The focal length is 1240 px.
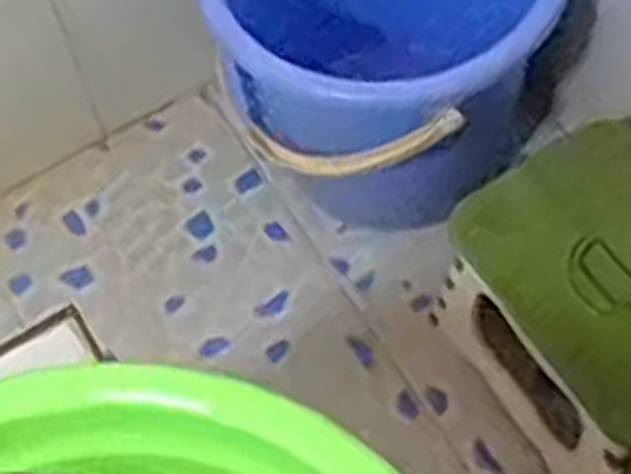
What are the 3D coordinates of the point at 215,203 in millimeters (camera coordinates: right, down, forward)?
(-105, -35, 1298)

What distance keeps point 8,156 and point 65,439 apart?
711mm

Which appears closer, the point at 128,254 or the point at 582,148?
the point at 582,148

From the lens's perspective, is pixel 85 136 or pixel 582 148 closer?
pixel 582 148

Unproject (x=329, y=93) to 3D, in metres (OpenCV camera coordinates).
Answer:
(0.011, -0.114, 0.983)

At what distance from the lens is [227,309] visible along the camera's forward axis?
1.247 m

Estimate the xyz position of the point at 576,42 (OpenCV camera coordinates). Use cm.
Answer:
(24.3, -18.1, 114.3)

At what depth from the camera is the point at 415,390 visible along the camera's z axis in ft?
3.893

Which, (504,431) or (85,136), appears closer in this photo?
(504,431)

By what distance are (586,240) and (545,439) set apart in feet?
0.697

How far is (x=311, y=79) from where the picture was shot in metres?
0.996

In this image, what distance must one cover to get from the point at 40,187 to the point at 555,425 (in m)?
0.576

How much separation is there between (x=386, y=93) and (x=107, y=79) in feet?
1.255

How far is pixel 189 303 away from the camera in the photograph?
125.1 cm

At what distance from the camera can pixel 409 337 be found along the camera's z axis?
47.58 inches

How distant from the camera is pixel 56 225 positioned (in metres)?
1.288

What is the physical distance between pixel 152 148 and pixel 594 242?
51.1 centimetres

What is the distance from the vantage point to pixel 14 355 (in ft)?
4.058

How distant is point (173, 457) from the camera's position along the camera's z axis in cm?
61.2

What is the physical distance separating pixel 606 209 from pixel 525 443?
0.244m

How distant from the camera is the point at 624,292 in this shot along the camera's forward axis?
100.9 cm
